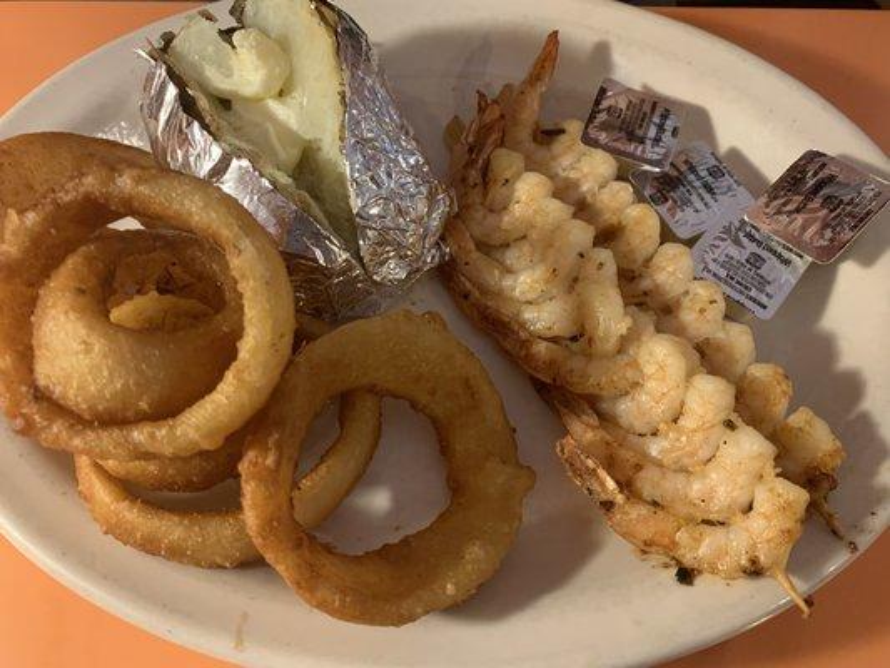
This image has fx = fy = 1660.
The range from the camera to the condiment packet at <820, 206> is twenty-two inches.
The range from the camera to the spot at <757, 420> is twenty inches.
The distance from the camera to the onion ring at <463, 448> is twenty inches.
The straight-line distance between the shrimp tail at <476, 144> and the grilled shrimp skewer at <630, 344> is four inches.
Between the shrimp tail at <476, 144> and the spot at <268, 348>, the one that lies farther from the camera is the shrimp tail at <476, 144>.
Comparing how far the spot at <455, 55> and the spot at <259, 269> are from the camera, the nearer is the spot at <259, 269>.
